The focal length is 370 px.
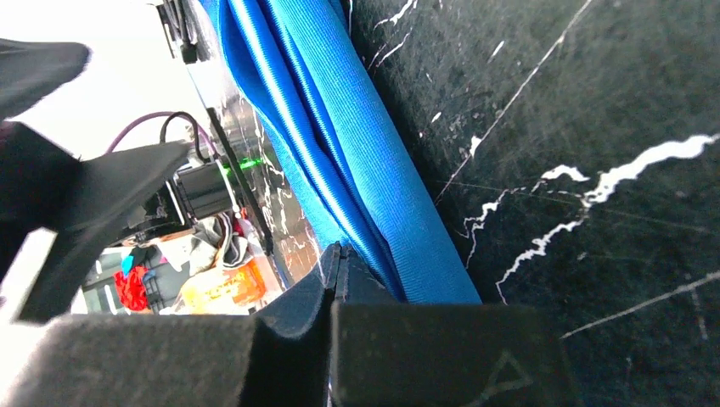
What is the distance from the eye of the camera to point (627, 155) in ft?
0.17

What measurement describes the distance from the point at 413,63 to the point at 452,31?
1.4 cm

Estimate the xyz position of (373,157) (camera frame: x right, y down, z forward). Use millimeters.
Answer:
(3, -13, 96)

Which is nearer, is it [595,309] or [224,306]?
[595,309]

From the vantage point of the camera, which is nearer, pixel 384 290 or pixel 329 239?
pixel 384 290

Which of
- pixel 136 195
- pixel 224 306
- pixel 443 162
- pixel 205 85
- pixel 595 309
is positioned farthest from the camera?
pixel 224 306

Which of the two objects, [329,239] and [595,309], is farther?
[329,239]

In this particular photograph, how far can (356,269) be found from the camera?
0.11 meters

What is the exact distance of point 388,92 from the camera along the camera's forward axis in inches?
3.84

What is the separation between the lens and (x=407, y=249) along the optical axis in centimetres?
9.7

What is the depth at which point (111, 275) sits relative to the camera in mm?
2376

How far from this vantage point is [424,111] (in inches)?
3.42

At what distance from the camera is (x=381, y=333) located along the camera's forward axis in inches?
1.26

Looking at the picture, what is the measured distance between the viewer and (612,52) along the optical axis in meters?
0.05

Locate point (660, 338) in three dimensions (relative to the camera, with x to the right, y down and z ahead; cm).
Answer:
(4.6, 2.0, 5.6)

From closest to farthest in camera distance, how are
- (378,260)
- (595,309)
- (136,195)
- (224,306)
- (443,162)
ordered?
1. (595,309)
2. (443,162)
3. (378,260)
4. (136,195)
5. (224,306)

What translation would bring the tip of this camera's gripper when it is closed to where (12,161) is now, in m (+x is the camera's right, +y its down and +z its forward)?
(-0.173, -0.041, 0.039)

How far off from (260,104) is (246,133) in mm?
170

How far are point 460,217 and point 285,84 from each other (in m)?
0.07

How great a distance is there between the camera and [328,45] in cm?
9.8

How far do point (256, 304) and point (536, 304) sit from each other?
0.74m

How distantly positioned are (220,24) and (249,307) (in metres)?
0.71

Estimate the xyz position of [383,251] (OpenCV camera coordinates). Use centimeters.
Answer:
(0.7, 1.4, 11.5)

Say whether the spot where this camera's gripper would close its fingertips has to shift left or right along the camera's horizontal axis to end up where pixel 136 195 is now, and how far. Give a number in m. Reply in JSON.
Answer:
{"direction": "left", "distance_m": 0.114}

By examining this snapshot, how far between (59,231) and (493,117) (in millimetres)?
233

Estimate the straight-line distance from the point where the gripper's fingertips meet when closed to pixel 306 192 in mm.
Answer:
28

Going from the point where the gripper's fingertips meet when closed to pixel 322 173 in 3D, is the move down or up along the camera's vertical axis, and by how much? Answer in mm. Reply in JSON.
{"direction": "up", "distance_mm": 29}
